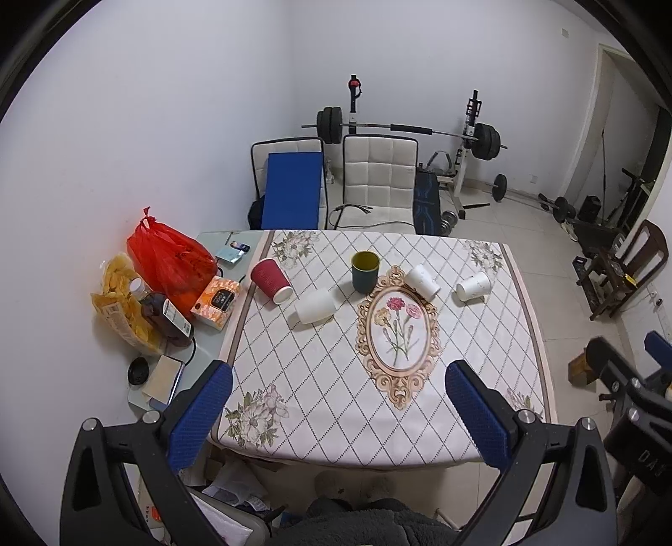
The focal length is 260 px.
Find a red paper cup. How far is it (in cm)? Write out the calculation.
Position in the image: (271, 280)
Opposite edges: (257, 263), (288, 298)
Size in the image = sqrt((288 - 257)^2 + (298 - 263)^2) = 47 px
Actual size: about 12.7 cm
Distance = focal length * actual size / size in the image = 260 * 12.7 / 47 = 70.3 cm
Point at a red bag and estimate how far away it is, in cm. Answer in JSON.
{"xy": [168, 256], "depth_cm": 58.2}
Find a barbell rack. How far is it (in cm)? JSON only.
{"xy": [420, 130], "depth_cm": 169.4}
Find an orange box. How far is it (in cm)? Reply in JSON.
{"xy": [216, 298], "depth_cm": 63.9}
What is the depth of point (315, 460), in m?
0.439
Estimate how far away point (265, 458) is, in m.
0.479
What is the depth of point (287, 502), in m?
0.814
